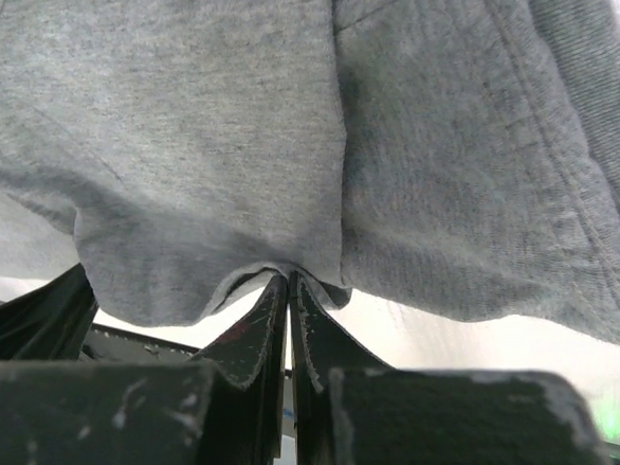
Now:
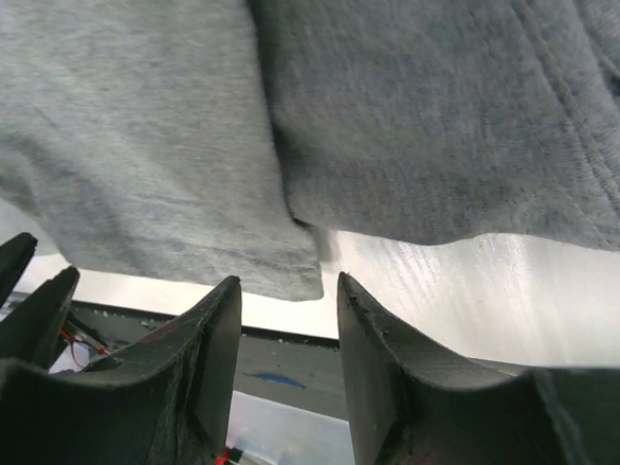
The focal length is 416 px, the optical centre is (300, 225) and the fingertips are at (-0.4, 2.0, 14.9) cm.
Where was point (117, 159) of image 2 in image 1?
[176, 212]
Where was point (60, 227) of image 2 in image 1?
[92, 263]
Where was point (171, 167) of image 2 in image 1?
[232, 228]
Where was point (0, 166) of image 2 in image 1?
[57, 205]
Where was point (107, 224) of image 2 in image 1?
[140, 265]
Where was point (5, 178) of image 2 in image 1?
[62, 215]
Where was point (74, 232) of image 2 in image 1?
[104, 269]
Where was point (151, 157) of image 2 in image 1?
[213, 217]
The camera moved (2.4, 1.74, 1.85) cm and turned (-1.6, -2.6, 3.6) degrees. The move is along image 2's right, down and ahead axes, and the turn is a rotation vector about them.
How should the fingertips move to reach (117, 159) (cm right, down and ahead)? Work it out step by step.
Same point in image 1: (176, 212)
Lens distortion: small
Without the rotation = (176, 212) rotated by (1.6, 2.6, -3.6) degrees = (195, 208)
Parallax in x = 195 - 117 = 78 px
Pixels from centre = 195 - 300 = -105 px
Depth = (focal length * move right - pixels from centre * move ahead) / parallax = (416 * 2.4 - (-105) * 1.85) / 78 = (998.4 - (-194.25)) / 78 = 1192.65 / 78 = 15.3 cm
Right of the camera = (x - centre x) * depth / focal length = (117 - 300) * 15.3 / 416 = -6.7 cm
Down from the camera = (y - centre y) * depth / focal length = (159 - 225) * 15.3 / 416 = -2.4 cm
Offset = (right, down, depth) - fingertips = (-6.7, -2.4, 15.3) - (-0.4, 2.0, 14.9) = (-6.3, -4.4, 0.4) cm
Between the fingers? no
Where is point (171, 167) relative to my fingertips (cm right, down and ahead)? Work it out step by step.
Same point in image 1: (232, 228)
Lens distortion: small
Without the rotation = (232, 228) rotated by (1.6, 2.6, -3.6) degrees = (251, 220)
Parallax in x = 251 - 171 = 80 px
Pixels from centre = 251 - 300 = -49 px
Depth = (focal length * move right - pixels from centre * move ahead) / parallax = (416 * 2.4 - (-49) * 1.85) / 80 = (998.4 - (-90.65)) / 80 = 1089.05 / 80 = 13.6 cm
Right of the camera = (x - centre x) * depth / focal length = (171 - 300) * 13.6 / 416 = -4.2 cm
Down from the camera = (y - centre y) * depth / focal length = (167 - 225) * 13.6 / 416 = -1.9 cm
Offset = (right, down, depth) - fingertips = (-4.2, -1.9, 13.6) - (-0.4, 2.0, 14.9) = (-3.8, -3.9, -1.3) cm
Between the fingers? no
